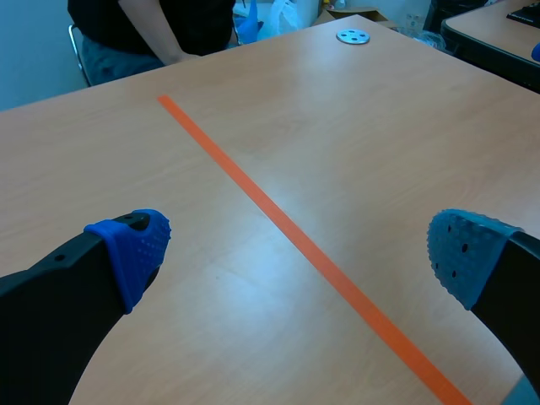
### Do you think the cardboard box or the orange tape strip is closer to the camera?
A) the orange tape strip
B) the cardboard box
A

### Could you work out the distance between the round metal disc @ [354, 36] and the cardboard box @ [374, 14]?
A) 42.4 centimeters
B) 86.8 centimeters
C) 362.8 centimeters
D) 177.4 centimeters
D

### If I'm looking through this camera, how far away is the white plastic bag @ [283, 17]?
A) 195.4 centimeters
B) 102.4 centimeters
A

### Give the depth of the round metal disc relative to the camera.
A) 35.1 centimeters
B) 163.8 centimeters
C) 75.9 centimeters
C

